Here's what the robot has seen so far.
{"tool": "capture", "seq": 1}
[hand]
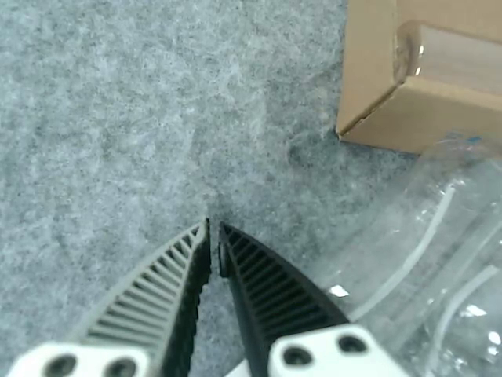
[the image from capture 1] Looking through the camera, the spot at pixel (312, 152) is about 184mm away.
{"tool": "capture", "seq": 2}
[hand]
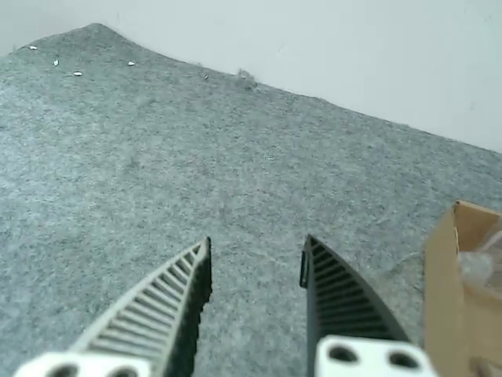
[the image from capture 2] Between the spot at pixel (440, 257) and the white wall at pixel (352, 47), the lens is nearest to the spot at pixel (440, 257).
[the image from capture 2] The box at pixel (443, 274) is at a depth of 247mm.
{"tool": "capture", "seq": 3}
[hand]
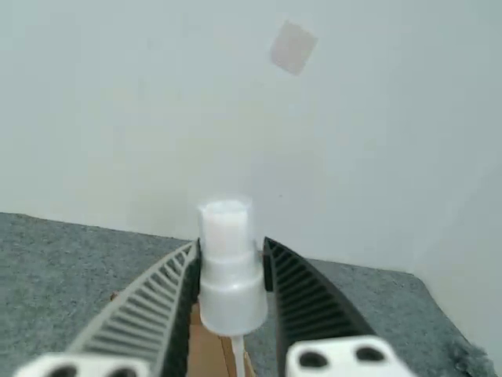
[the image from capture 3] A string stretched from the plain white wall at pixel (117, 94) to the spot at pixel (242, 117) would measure 178mm.
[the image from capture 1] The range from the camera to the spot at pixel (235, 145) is 181mm.
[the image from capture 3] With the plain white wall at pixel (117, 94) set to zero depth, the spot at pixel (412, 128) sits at 113mm.
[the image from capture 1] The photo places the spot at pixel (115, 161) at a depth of 173mm.
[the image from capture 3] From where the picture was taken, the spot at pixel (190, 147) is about 552mm away.
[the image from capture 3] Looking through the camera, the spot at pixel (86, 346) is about 79mm away.
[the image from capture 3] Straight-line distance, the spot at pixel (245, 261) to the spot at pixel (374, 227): 674mm.
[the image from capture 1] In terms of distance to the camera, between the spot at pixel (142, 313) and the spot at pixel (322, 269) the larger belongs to the spot at pixel (322, 269).
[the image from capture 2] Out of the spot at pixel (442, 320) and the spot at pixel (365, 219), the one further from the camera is the spot at pixel (365, 219).
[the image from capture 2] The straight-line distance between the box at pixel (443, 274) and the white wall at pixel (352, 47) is 290mm.
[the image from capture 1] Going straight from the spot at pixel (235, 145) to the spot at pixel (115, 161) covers 59mm.
